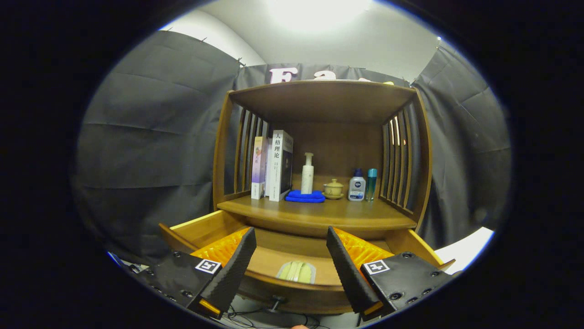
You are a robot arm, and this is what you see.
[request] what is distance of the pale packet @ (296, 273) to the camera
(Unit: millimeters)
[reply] Maybe 232 mm.
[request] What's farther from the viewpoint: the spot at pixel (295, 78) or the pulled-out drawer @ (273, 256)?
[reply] the spot at pixel (295, 78)
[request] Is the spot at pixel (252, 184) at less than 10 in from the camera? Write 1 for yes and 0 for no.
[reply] 0
